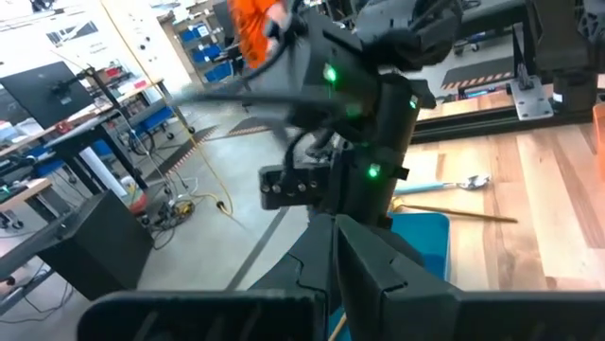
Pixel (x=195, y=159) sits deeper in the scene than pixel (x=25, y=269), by 1.32 meters.
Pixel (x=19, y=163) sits 2.29 meters from the camera.
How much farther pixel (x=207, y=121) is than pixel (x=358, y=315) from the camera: 4.96 meters.
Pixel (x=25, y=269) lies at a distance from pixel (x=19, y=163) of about 0.92 meters.
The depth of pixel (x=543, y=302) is 0.03 meters.
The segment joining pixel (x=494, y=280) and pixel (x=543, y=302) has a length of 0.39 meters.
